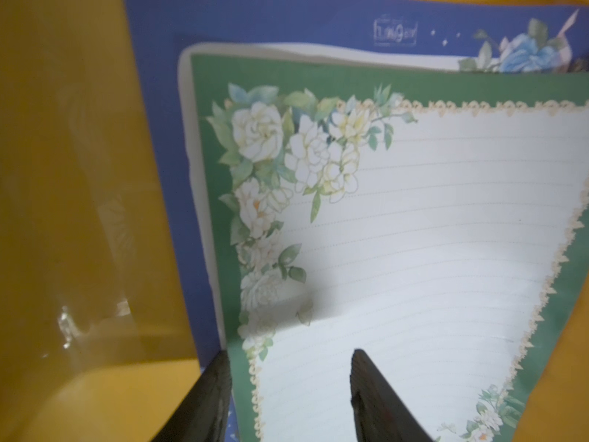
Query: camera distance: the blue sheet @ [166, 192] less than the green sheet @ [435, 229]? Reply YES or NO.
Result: YES.
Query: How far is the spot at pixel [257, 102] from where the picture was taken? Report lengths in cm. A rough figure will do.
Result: About 7 cm.
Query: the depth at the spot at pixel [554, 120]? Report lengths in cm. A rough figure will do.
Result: About 10 cm.
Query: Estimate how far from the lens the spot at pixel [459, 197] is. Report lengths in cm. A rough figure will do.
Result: About 10 cm.
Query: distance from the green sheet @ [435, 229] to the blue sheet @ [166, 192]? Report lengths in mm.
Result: About 103 mm.
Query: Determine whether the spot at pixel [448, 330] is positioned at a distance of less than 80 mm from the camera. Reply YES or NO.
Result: NO.
